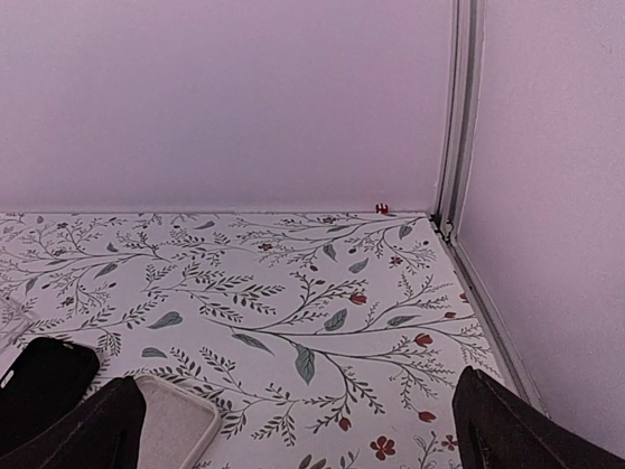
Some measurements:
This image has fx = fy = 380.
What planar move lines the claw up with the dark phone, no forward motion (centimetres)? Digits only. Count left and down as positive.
19.4, 13.8
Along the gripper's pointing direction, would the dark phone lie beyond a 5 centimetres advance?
Yes
